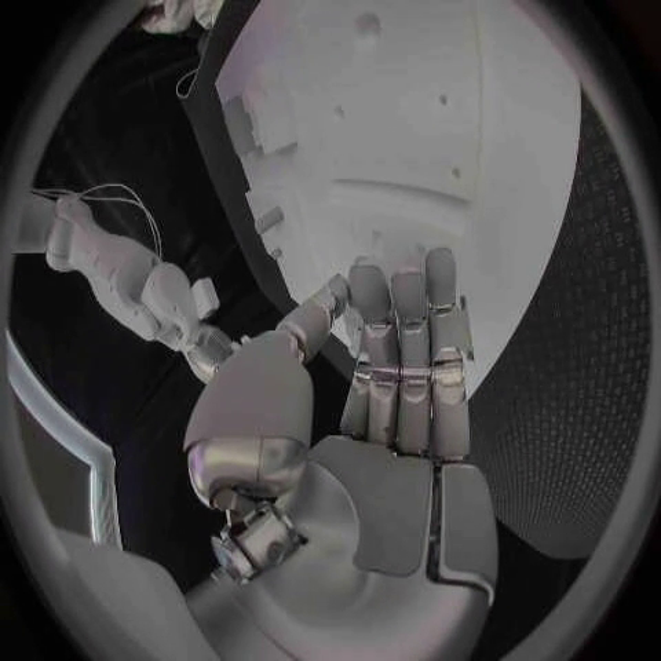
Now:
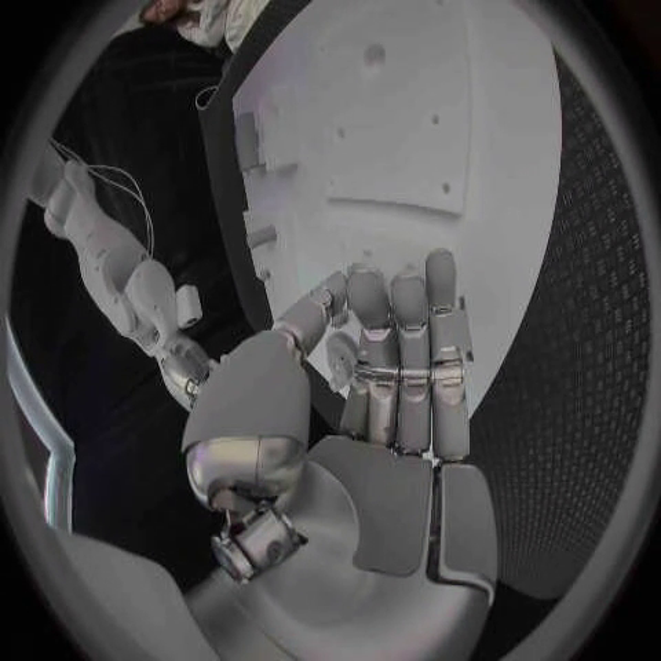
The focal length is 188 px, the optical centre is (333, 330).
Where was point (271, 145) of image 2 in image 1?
[266, 129]
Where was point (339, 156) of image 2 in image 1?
[340, 137]
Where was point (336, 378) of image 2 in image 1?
[354, 346]
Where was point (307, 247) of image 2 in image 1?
[316, 225]
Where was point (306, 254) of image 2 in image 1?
[315, 232]
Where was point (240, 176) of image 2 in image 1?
[237, 160]
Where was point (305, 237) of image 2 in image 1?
[312, 216]
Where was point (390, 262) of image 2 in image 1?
[401, 244]
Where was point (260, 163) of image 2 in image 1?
[257, 145]
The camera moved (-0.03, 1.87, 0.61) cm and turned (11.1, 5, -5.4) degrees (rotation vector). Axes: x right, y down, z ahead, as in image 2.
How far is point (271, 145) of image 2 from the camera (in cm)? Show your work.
In image 1: (266, 129)
Lens distortion: too large to triangulate
Estimated depth ~ 14.8 cm
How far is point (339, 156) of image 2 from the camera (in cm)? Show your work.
In image 1: (340, 137)
Lens distortion: too large to triangulate
Estimated depth ~ 11.7 cm
